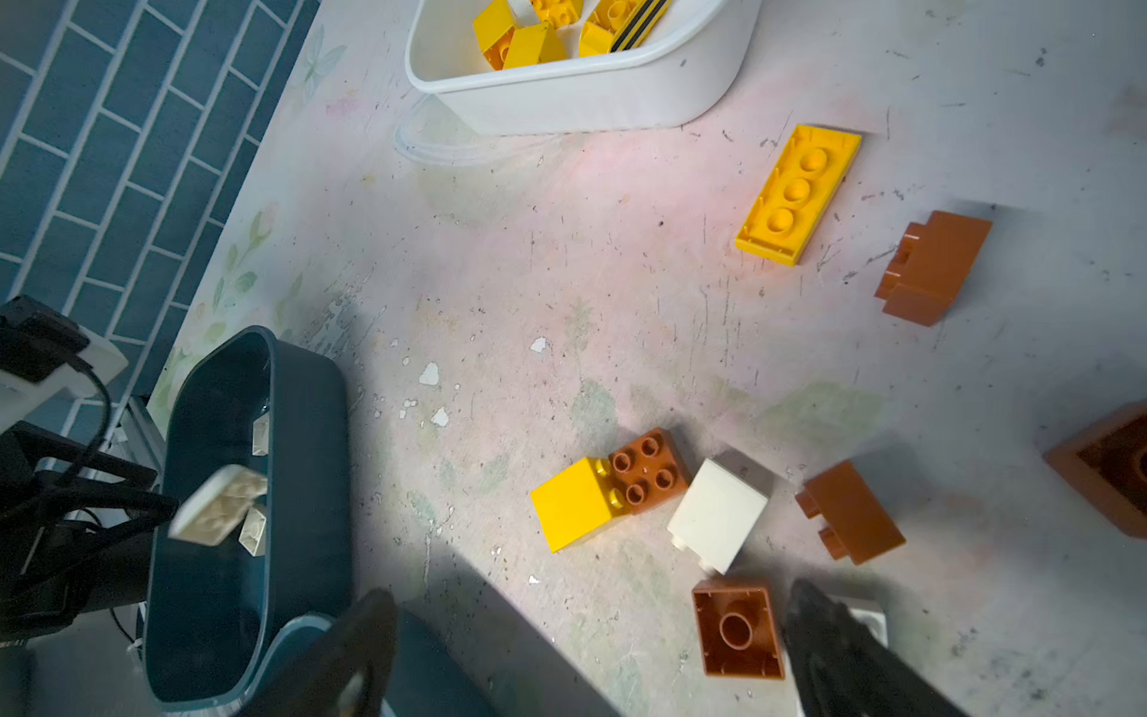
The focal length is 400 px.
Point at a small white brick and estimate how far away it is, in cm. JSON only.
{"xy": [718, 511], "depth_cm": 19.0}
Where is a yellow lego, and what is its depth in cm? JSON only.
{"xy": [818, 153], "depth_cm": 20.4}
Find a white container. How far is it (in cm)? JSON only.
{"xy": [651, 85], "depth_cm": 22.1}
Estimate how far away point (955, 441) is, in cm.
16.9
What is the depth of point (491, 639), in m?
0.248
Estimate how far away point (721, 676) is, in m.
0.170
